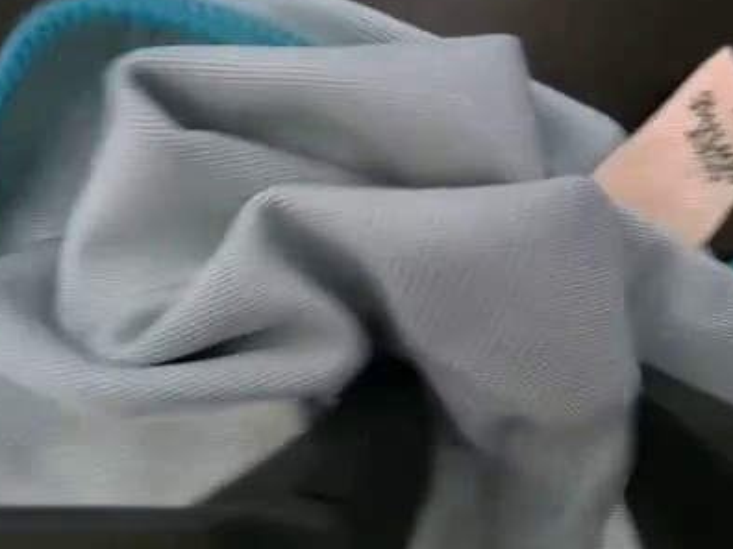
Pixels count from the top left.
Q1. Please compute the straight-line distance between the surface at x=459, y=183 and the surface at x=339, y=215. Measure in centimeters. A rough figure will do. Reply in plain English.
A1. The segment joining the surface at x=459, y=183 and the surface at x=339, y=215 has a length of 2 centimeters.

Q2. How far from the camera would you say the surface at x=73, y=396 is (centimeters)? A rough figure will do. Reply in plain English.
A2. In camera coordinates, the surface at x=73, y=396 has a depth of 10 centimeters.

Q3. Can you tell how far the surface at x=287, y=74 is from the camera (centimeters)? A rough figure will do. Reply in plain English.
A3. Along the camera's viewing axis, the surface at x=287, y=74 is 9 centimeters out.

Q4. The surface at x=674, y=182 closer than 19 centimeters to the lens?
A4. Yes.

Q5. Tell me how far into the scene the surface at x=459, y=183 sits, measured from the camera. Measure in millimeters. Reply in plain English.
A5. The surface at x=459, y=183 has a depth from the camera of 93 millimeters.

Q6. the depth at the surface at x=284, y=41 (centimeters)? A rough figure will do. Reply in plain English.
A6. From the viewpoint of this photo, the surface at x=284, y=41 is 10 centimeters away.

